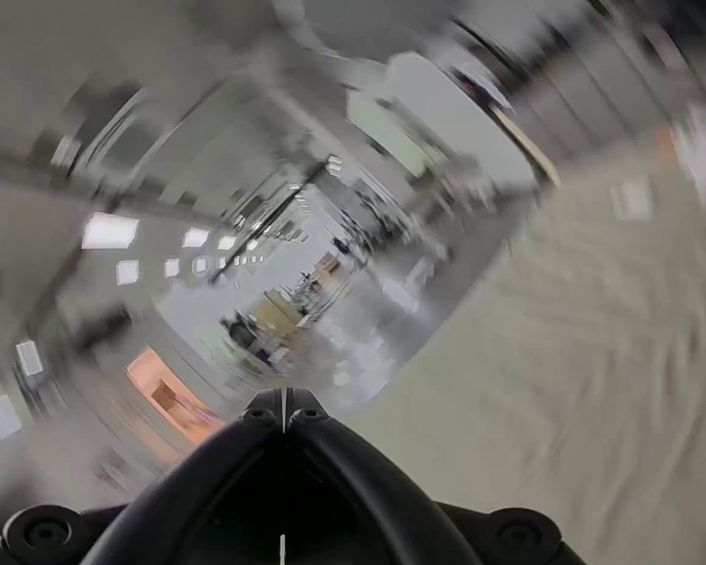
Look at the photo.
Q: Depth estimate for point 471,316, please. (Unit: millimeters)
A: Depth: 1071 millimeters.
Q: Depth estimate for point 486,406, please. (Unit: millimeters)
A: Depth: 703 millimeters.
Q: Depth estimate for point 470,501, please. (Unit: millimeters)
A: Depth: 530 millimeters.
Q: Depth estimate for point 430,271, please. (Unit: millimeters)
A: Depth: 3559 millimeters.
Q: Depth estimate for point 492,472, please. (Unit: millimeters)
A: Depth: 544 millimeters.
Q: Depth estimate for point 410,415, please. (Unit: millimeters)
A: Depth: 949 millimeters.
